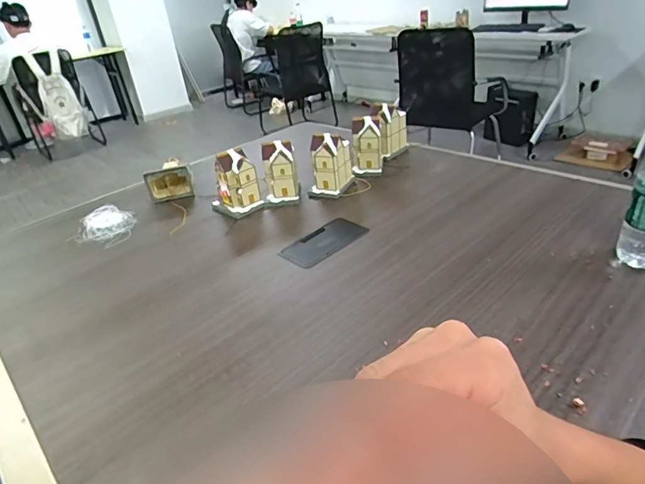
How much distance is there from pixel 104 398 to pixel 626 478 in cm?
52.8

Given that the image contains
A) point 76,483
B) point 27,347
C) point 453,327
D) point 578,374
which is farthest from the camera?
point 27,347

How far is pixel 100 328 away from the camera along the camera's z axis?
652mm

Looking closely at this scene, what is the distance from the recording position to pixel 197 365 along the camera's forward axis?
570 mm

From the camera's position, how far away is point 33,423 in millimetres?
512

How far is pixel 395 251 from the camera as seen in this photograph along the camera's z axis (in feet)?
2.42

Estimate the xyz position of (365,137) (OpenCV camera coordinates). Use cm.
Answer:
(10.0, -24.2, 101.6)

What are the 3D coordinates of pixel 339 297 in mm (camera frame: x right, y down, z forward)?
(26, 82, 659)

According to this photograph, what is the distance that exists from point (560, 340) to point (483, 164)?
60.6cm

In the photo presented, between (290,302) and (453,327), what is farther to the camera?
(290,302)

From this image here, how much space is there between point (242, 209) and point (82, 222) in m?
0.36

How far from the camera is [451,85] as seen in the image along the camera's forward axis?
271.2 centimetres

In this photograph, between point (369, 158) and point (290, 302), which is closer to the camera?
point (290, 302)

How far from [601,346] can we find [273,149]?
668 millimetres

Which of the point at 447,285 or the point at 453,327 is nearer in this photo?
the point at 453,327

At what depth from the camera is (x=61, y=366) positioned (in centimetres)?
59.3

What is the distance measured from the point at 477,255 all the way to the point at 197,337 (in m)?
0.46

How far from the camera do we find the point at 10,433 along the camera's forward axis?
50.2 centimetres

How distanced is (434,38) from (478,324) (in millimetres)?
2459

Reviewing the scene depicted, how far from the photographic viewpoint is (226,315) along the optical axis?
0.66 metres

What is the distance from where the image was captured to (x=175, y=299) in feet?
2.32

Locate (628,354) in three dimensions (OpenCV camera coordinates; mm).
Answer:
(355, 131, 510)

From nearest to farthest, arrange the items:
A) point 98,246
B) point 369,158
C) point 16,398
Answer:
point 16,398
point 98,246
point 369,158
